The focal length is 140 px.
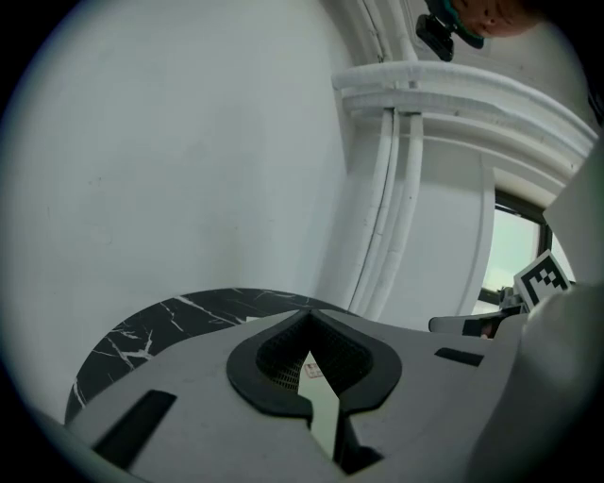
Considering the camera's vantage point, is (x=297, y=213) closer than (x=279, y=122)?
No

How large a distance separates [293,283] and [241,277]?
36.9 centimetres

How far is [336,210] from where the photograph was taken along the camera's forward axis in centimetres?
102.9

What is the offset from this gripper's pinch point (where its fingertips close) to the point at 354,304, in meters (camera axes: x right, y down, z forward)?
(0.285, 0.313, 0.647)

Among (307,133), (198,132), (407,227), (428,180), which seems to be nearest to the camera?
(198,132)

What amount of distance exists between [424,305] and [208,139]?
131.4 centimetres

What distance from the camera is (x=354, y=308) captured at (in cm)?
75.6

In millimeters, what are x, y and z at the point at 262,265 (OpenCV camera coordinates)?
(-175, 106, 595)

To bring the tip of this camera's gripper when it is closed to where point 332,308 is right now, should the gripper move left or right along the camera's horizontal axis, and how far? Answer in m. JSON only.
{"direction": "right", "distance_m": 0.111}

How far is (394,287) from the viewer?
0.817 m

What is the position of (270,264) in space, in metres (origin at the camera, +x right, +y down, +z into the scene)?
(-0.151, 0.108, 0.631)

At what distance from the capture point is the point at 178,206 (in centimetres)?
29.6

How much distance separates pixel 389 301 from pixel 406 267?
25.2cm

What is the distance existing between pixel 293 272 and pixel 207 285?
46.2cm

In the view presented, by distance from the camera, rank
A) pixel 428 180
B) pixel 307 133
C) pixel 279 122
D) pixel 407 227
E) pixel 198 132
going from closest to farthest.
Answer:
pixel 198 132
pixel 279 122
pixel 307 133
pixel 407 227
pixel 428 180

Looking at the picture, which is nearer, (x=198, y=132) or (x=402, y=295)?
(x=198, y=132)

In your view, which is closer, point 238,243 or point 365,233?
point 238,243

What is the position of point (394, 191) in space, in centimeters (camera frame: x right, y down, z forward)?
(54.7, -29.4, 74.4)

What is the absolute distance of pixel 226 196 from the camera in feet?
1.315

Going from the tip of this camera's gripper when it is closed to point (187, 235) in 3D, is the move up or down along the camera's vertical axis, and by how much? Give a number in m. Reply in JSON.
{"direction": "up", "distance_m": 0.069}

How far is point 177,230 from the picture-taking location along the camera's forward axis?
30.8cm

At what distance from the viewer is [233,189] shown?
41.1cm

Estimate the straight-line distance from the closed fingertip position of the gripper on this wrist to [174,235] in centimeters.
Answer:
40.8

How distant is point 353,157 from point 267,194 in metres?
0.876

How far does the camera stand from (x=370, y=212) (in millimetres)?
742

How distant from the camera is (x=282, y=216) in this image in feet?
2.023

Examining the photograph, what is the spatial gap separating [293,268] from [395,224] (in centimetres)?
60.2
